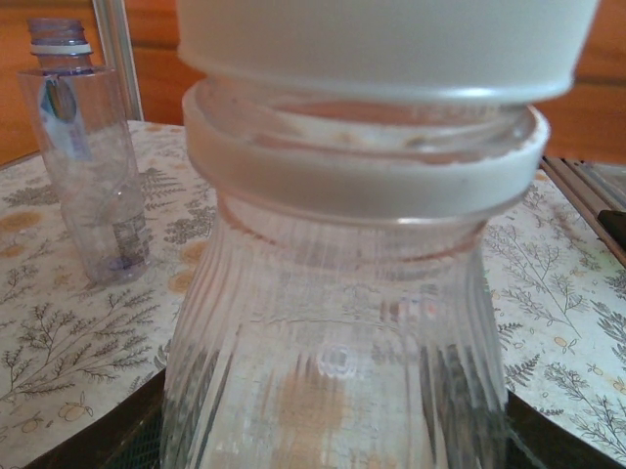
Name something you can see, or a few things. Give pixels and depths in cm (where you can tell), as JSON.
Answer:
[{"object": "plain bluish bottle", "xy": [83, 157], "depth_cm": 24.6}, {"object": "ribbed clear bottle", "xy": [333, 333]}, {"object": "white cap", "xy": [381, 44]}]

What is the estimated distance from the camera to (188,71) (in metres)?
0.665

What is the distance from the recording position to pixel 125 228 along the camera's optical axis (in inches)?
10.91

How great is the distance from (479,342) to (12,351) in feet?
1.014

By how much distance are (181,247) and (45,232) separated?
5.29 inches

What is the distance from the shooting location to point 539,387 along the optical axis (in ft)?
0.777

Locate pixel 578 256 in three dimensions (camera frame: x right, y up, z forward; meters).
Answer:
(0.260, -0.022, 0.371)

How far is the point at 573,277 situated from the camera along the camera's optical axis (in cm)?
34.2

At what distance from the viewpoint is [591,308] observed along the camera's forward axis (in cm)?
30.5

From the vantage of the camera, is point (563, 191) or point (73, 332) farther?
point (563, 191)

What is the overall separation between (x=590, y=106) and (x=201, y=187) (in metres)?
0.586

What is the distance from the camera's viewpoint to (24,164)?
489 millimetres

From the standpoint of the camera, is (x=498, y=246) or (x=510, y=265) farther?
(x=498, y=246)

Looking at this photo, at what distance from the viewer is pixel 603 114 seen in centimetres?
58.0

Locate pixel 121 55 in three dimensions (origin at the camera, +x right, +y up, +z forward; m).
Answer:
(-0.338, 0.315, 0.665)

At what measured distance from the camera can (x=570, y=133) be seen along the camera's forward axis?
1.973 feet

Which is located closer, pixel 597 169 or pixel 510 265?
pixel 510 265

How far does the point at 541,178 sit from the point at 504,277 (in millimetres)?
293
